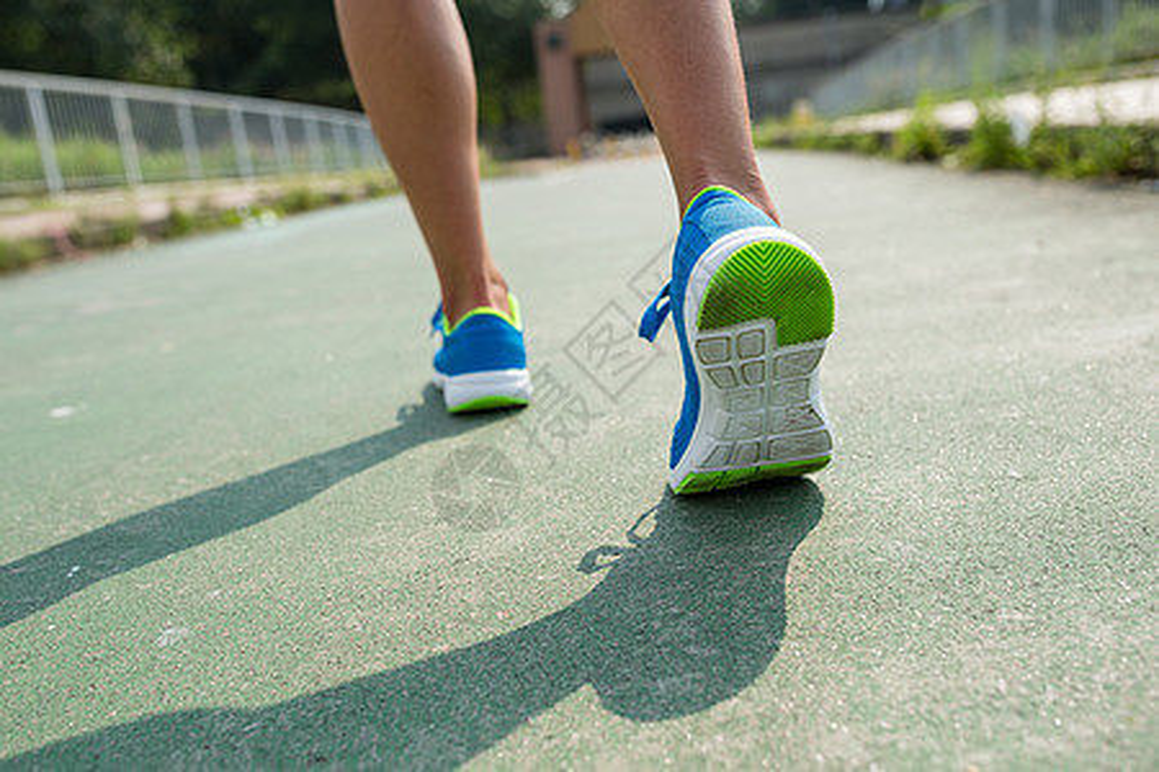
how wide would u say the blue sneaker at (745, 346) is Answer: 111mm.
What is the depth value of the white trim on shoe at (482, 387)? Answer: 1095mm.
